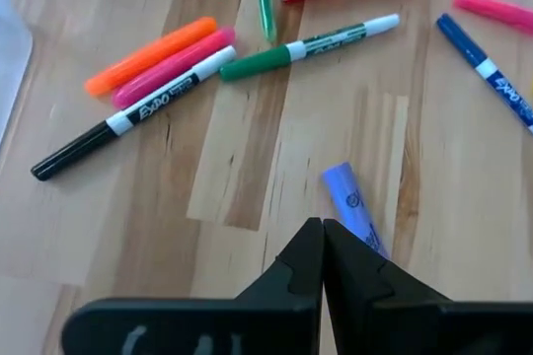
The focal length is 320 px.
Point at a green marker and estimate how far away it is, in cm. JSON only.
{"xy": [263, 62], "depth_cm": 20.8}
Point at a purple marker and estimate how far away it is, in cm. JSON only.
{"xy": [340, 177], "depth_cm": 19.7}
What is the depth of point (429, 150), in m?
0.226
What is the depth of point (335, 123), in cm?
21.8
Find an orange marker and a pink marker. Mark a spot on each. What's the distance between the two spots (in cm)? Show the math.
Orange marker: pixel (118, 74), depth ≈ 19.2 cm
Pink marker: pixel (178, 64), depth ≈ 20.0 cm
Offset across the image ≈ 3.4 cm
Depth offset = 20.0 - 19.2 = 0.8 cm
Straight-line distance = √(offset across the image² + depth offset²) = √(3.4² + 0.8²) = 3.5 cm
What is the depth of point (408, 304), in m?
0.057
